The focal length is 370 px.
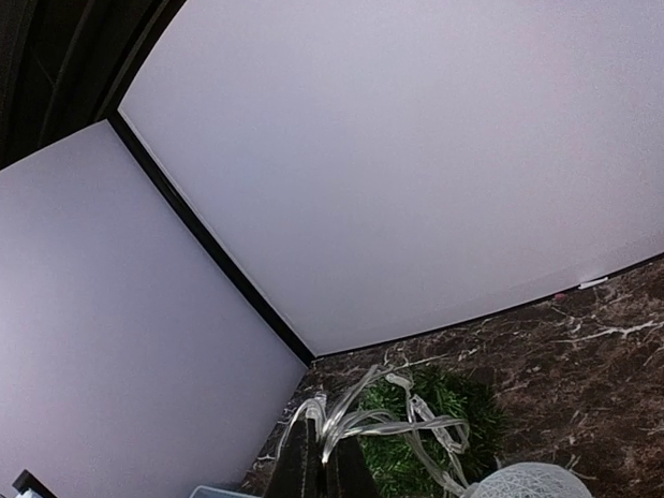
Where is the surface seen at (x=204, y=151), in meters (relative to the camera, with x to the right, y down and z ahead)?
(-0.312, -0.238, 0.843)

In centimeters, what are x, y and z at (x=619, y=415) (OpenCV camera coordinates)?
(40.4, 23.2, 36.9)

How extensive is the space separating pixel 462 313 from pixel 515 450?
38.6 centimetres

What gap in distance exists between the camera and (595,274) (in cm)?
61.8

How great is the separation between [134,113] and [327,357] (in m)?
0.88

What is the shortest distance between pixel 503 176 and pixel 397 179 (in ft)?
0.67

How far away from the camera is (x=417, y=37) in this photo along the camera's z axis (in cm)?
53.5

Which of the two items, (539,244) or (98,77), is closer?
(539,244)

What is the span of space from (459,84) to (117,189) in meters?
0.82

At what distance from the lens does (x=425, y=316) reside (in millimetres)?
851

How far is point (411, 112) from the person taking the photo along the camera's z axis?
2.017 ft

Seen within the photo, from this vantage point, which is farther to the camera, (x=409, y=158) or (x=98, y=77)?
(x=98, y=77)

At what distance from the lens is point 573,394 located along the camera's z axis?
45.6 cm

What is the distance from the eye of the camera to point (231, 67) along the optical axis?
27.17 inches

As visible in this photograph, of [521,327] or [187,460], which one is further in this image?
[187,460]

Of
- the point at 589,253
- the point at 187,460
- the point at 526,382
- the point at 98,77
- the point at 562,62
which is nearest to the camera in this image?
the point at 562,62

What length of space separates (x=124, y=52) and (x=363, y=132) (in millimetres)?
2471

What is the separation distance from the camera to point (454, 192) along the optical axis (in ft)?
2.18

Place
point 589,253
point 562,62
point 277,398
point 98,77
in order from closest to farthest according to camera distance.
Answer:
point 562,62 < point 589,253 < point 277,398 < point 98,77

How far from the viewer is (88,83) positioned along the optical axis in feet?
7.86

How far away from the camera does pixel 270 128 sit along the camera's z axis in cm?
74.0

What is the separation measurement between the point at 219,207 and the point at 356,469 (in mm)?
917

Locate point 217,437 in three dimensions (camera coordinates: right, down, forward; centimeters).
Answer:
(-28.0, 46.6, 79.8)
